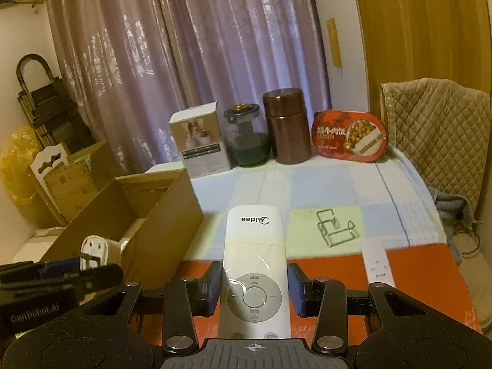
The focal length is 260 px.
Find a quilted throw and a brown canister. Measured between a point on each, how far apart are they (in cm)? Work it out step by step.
Quilted throw: at (437, 130), depth ≈ 60.4 cm
Brown canister: at (287, 126), depth ≈ 64.3 cm
Offset across the image ≈ 46.3 cm
Depth offset = 64.3 - 60.4 = 3.9 cm
Total distance = √(offset across the image² + depth offset²) = √(46.3² + 3.9²) = 46.5 cm
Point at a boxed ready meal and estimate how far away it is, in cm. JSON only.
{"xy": [350, 137], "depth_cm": 61.9}
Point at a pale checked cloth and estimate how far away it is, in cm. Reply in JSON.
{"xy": [324, 189], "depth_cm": 57.2}
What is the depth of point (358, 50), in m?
0.631
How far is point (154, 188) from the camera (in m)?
0.547
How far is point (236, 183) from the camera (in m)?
0.673
